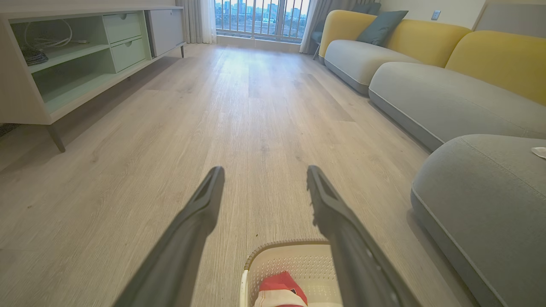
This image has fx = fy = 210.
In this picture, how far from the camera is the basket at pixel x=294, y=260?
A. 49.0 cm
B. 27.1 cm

A

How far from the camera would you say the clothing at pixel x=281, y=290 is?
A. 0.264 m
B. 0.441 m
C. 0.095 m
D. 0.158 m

B

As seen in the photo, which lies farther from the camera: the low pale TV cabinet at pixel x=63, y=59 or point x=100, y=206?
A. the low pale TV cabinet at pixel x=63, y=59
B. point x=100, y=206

A

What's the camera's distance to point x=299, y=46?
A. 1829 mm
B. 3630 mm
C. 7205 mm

B

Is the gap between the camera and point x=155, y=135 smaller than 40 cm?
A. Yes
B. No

B

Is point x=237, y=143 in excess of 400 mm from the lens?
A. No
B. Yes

B

